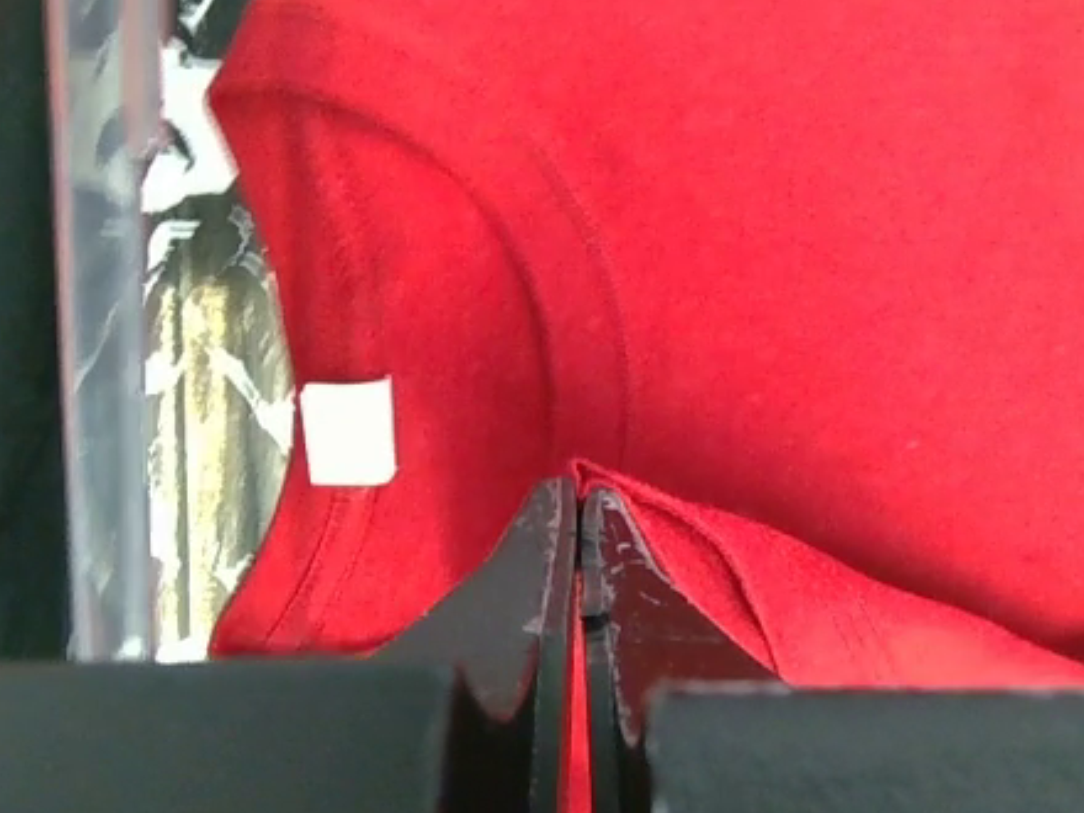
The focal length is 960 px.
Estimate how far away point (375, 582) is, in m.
0.257
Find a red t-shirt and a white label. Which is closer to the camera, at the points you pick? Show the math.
Red t-shirt: at (873, 173), depth ~ 26.8 cm
White label: at (348, 420), depth ~ 24.0 cm
Compare the depths: 24.0 < 26.8
Closer to the camera: white label
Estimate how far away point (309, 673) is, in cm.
3.5
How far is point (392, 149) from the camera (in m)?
0.241
